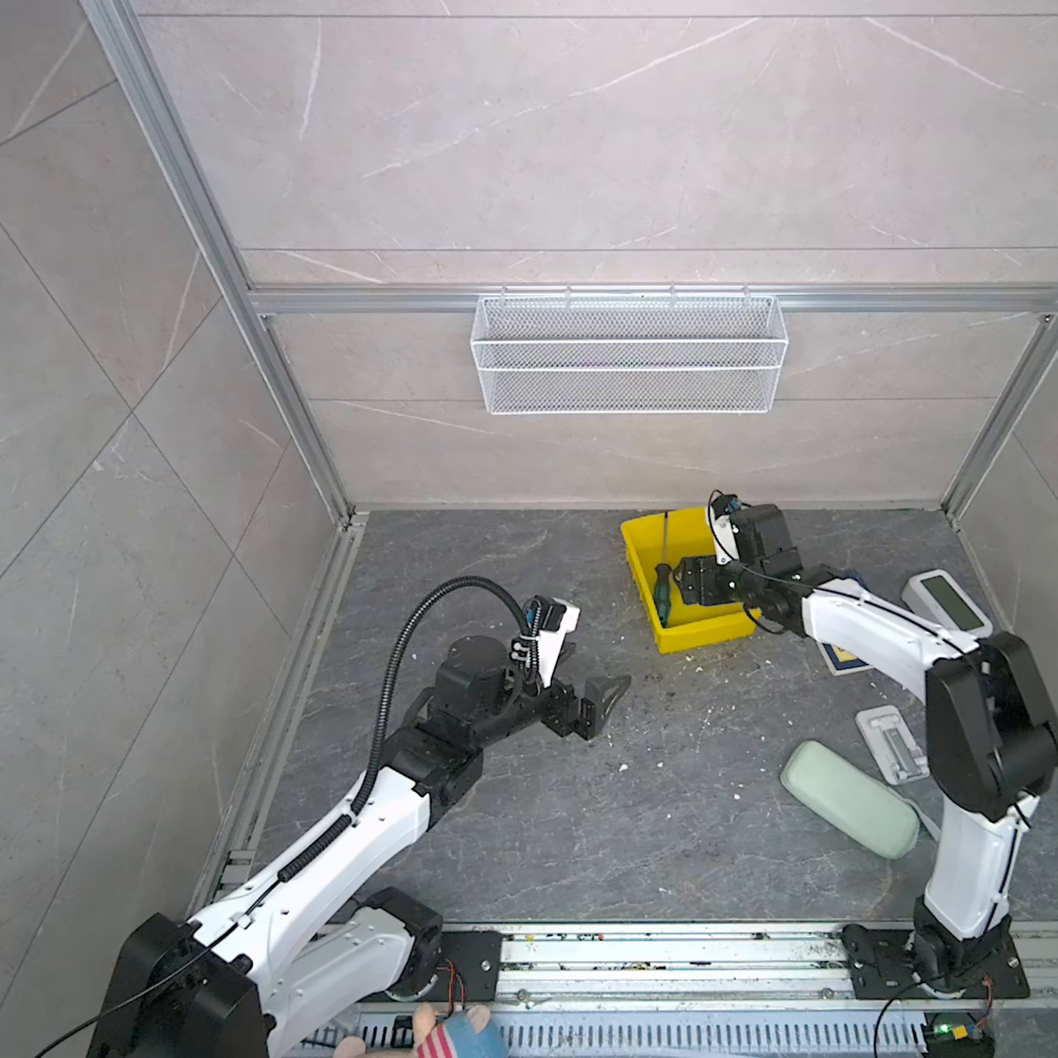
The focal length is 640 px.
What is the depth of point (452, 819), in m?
0.86
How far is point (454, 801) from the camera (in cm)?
59.2
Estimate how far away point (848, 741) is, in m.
0.93
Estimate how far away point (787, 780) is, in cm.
86.4
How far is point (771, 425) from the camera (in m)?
1.14
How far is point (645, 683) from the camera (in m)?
0.99
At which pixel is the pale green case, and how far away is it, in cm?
(888, 823), 83.1 cm
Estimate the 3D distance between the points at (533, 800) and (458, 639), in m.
0.36
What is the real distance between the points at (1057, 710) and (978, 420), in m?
0.50
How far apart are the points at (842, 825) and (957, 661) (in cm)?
40.6
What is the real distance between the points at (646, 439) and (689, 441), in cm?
7.9
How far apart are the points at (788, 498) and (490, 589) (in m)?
0.82
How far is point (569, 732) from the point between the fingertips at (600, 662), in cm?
10.6
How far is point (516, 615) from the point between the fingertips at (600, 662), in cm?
17.2
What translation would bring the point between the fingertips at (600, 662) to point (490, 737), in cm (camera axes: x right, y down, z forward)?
-10.8, 5.6, -13.0
